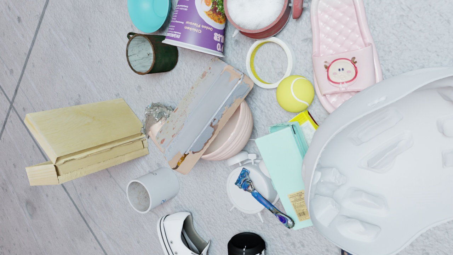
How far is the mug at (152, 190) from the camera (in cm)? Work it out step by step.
Edge pixels: (128, 200), (178, 178)
Actual span ≈ 13.5 cm
Span in the image = √((178 - 128)² + (200 - 178)²) = 55 px
Focal length ≈ 320 px
Depth = focal length · actual span / span in the image = 320 · 13.5 / 55 = 78.5 cm
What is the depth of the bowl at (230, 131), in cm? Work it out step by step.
Edge pixels: (245, 101), (201, 158)
Actual span ≈ 14.2 cm
Span in the image = √((245 - 201)² + (158 - 101)²) = 72 px
Depth = focal length · actual span / span in the image = 320 · 14.2 / 72 = 63.1 cm
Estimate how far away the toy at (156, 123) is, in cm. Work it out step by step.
Edge pixels: (171, 106), (161, 151)
Actual span ≈ 10.5 cm
Span in the image = √((171 - 161)² + (151 - 106)²) = 46 px
Depth = focal length · actual span / span in the image = 320 · 10.5 / 46 = 73.0 cm
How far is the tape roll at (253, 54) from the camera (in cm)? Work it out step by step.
Edge pixels: (270, 37), (270, 88)
Actual span ≈ 9.5 cm
Span in the image = 88 - 37 = 51 px
Depth = focal length · actual span / span in the image = 320 · 9.5 / 51 = 59.6 cm
